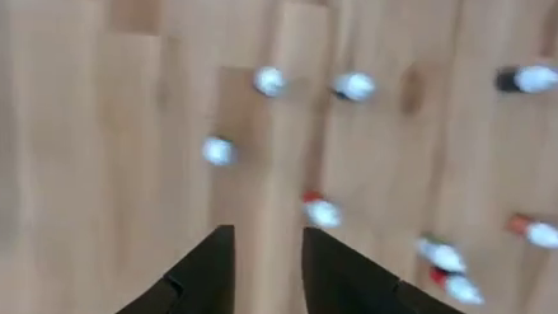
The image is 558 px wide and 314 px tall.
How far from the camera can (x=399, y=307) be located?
0.067m

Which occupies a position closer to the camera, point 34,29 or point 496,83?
point 34,29

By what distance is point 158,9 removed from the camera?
29.2 centimetres

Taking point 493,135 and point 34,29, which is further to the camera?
point 493,135

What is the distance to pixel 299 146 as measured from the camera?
32.4cm

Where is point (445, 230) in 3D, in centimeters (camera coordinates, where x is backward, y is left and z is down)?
(-35.7, -13.8, 6.2)

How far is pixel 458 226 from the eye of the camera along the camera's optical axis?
358 mm

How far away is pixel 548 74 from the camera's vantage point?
30.8cm

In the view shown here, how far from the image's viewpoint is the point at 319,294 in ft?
0.299

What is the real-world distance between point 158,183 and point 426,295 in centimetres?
26.4

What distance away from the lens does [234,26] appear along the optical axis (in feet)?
0.995

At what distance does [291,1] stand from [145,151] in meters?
0.155

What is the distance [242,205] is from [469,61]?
0.210 m

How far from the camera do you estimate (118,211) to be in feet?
0.997

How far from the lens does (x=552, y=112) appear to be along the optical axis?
1.178ft

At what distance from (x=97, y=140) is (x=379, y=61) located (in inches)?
8.71

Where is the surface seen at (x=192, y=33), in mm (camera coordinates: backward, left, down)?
(-298, 63, -89)

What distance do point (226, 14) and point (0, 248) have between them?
0.246m

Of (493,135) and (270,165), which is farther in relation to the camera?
(493,135)

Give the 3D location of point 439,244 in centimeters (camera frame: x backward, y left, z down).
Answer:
(-33.6, -12.6, 7.0)

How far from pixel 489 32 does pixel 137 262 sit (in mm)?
328
